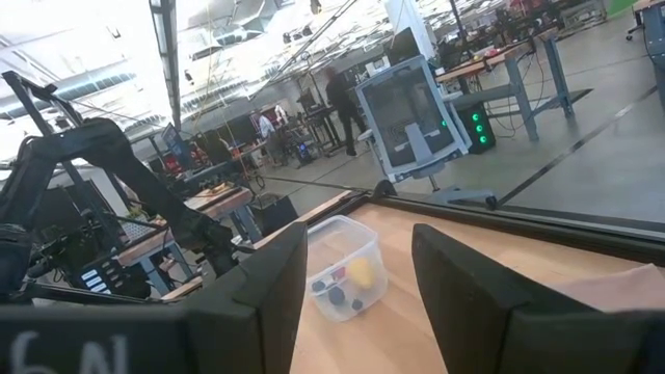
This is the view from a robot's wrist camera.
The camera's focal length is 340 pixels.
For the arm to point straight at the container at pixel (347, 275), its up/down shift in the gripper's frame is 8 inches down.
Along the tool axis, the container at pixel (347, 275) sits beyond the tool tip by 10 inches.
